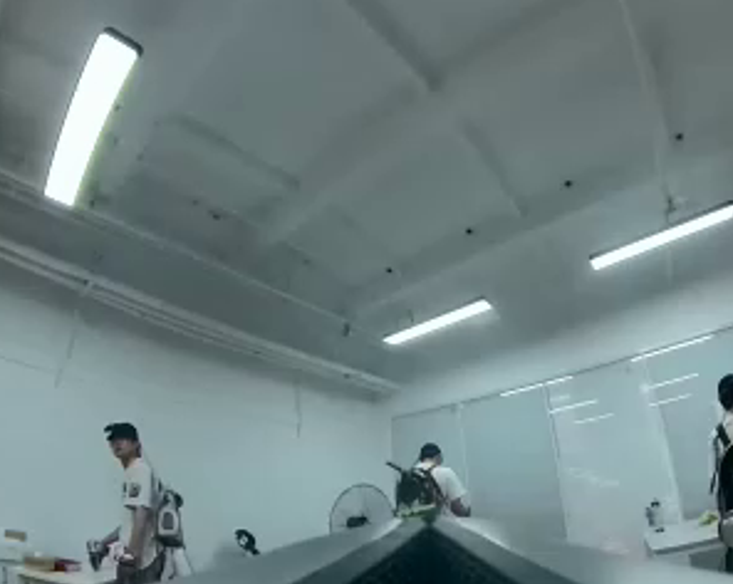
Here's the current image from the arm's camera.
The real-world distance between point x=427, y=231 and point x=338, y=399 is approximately 242cm.
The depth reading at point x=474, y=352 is 449cm.
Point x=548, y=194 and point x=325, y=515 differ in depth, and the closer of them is point x=548, y=194.
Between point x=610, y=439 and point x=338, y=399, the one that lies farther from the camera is point x=338, y=399.
